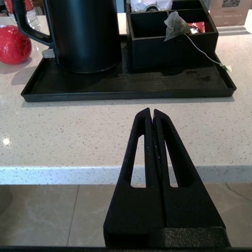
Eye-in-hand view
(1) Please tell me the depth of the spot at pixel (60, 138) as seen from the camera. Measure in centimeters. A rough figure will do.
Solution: Around 33 centimeters.
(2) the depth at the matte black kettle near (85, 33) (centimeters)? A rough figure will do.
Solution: 40 centimeters or so.
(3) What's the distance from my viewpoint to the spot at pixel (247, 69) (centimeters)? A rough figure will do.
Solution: It's 43 centimeters away.
